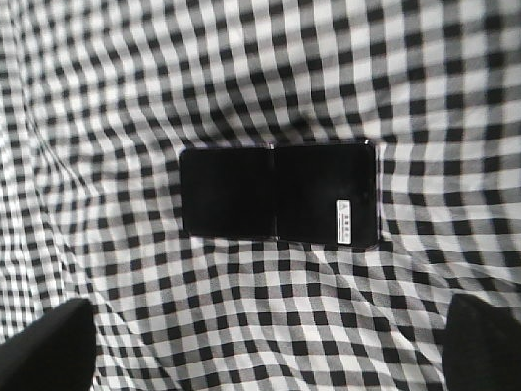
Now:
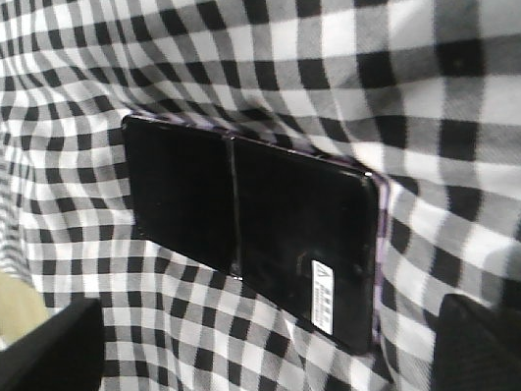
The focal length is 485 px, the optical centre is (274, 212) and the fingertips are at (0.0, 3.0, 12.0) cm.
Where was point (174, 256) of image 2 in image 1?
[217, 243]
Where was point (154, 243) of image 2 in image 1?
[201, 237]
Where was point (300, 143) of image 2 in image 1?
[322, 138]
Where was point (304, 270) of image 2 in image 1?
[329, 210]
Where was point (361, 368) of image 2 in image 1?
[372, 254]
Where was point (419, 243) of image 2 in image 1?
[401, 164]
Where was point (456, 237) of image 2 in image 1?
[419, 154]
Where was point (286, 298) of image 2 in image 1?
[316, 234]
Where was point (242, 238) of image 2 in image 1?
[278, 209]
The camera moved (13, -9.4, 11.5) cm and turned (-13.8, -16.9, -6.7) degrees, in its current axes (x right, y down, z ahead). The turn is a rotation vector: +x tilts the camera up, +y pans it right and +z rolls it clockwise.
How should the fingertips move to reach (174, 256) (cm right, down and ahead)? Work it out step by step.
In image 1: (217, 243)
Lens distortion: small
Corrected for the turn = (217, 243) rotated by (13.8, 16.9, 6.7) degrees = (366, 126)
Parallax in x = 366 - 174 = 192 px
Pixels from centre = 366 - 274 = 92 px
Depth = (focal length * move right - pixels from centre * move ahead) / parallax = (485 * 13 - 92 * 11.5) / 192 = (6305 - 1058) / 192 = 5247 / 192 = 27.3 cm
Right of the camera = (x - centre x) * depth / focal length = (174 - 274) * 27.3 / 485 = -5.6 cm
Down from the camera = (y - centre y) * depth / focal length = (256 - 212) * 27.3 / 485 = 2.5 cm
Offset = (right, down, depth) - fingertips = (-5.6, 2.5, 27.3) - (0.0, 3.0, 12.0) = (-5.6, -0.5, 15.3) cm
Would closing now pinch that exact spot? no
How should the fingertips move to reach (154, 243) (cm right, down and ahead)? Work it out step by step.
In image 1: (201, 237)
Lens distortion: small
Corrected for the turn = (201, 237) rotated by (13.8, 16.9, 6.7) degrees = (350, 118)
Parallax in x = 350 - 154 = 196 px
Pixels from centre = 350 - 274 = 76 px
Depth = (focal length * move right - pixels from centre * move ahead) / parallax = (485 * 13 - 76 * 11.5) / 196 = (6305 - 874) / 196 = 5431 / 196 = 27.7 cm
Right of the camera = (x - centre x) * depth / focal length = (154 - 274) * 27.7 / 485 = -6.9 cm
Down from the camera = (y - centre y) * depth / focal length = (243 - 212) * 27.7 / 485 = 1.8 cm
Offset = (right, down, depth) - fingertips = (-6.9, 1.8, 27.7) - (0.0, 3.0, 12.0) = (-6.9, -1.2, 15.7) cm
Would closing now pinch that exact spot? no
